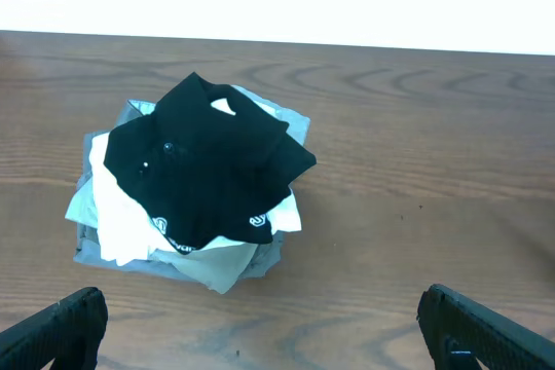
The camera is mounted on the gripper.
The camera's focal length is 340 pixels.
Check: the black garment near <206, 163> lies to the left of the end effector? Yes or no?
yes
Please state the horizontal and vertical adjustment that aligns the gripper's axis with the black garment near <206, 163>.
Left: 6.5 cm, then down: 6.9 cm.
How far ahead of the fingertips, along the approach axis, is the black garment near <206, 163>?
Approximately 27.2 cm.
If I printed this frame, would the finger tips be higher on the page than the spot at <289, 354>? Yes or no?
Yes.
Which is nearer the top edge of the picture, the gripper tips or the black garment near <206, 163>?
The black garment near <206, 163>.
